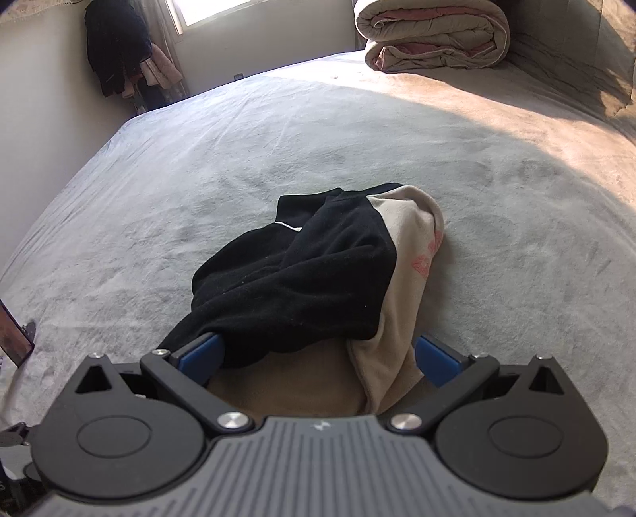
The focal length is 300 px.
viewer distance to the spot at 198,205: 447 millimetres
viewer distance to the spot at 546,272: 227 millimetres
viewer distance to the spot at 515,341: 196 millimetres
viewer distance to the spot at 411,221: 256 millimetres
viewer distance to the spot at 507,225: 276 millimetres
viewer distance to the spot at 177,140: 772 millimetres
